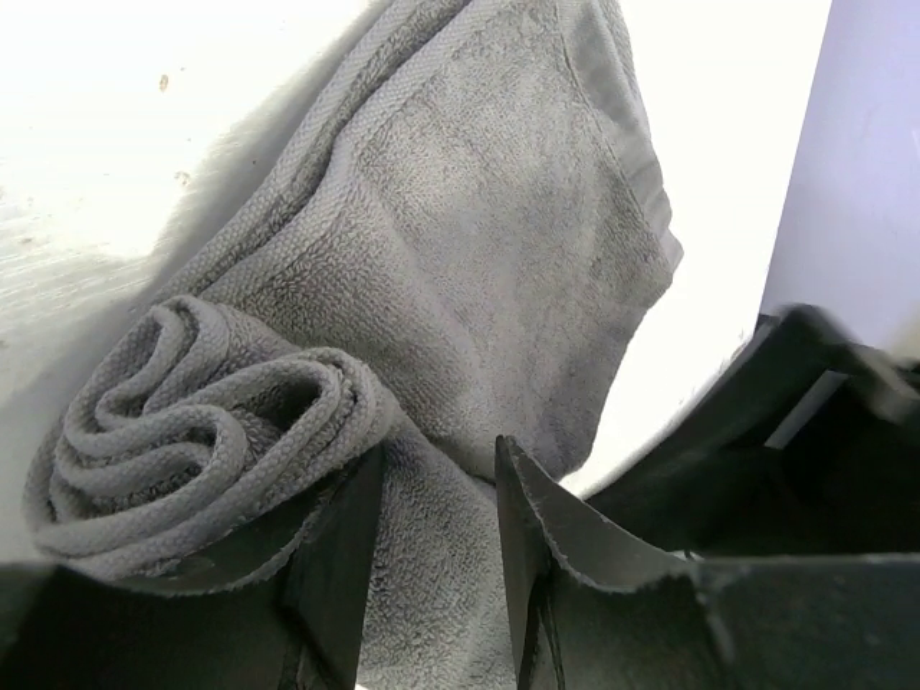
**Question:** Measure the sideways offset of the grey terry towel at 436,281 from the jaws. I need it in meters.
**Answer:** 0.001 m left

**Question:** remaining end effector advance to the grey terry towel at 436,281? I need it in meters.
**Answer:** 0.043 m

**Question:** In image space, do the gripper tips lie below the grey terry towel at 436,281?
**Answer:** yes

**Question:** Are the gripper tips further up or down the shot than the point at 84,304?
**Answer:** down

